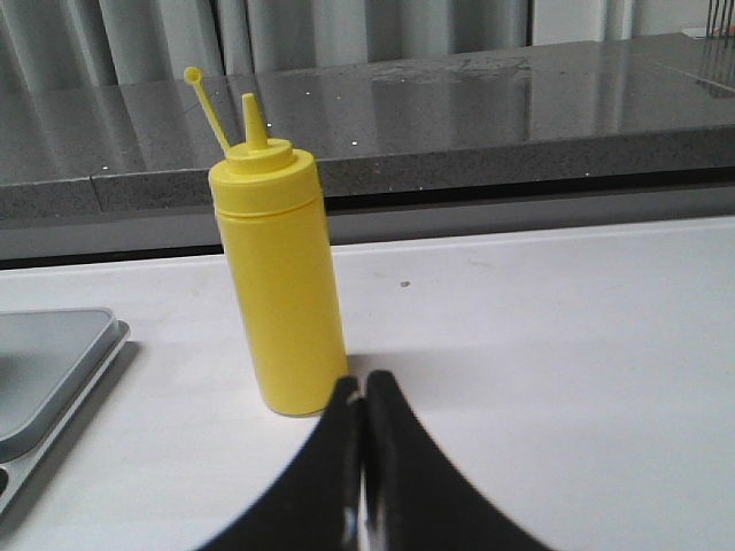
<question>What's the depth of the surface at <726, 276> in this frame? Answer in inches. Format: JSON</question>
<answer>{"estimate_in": 18.7}</answer>
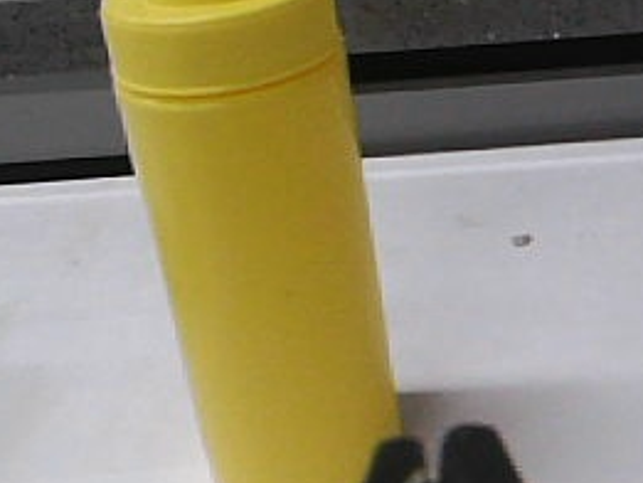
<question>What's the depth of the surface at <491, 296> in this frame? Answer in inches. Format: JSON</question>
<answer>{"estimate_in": 18.8}</answer>
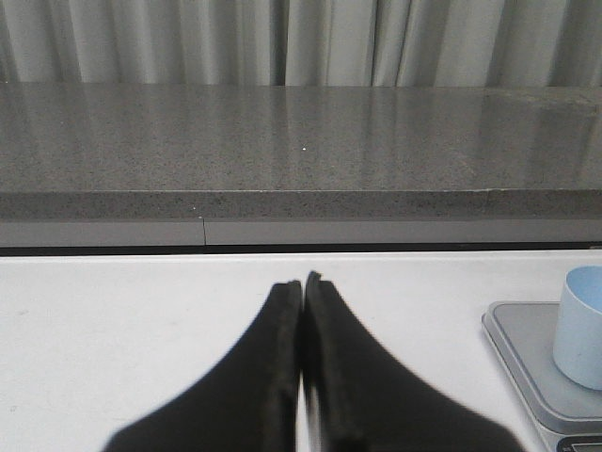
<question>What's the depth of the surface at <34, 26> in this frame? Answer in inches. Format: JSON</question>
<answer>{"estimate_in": 42.9}</answer>
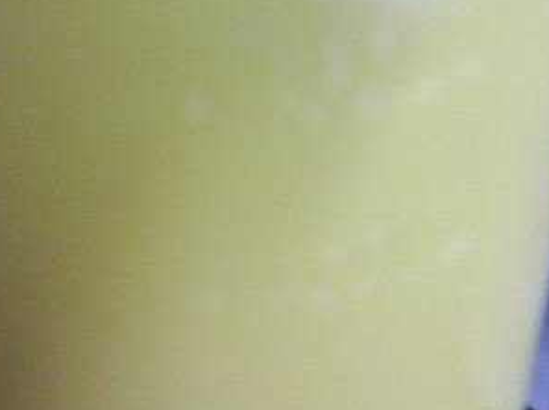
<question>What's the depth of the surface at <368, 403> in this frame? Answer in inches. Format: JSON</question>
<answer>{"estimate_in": 2.5}</answer>
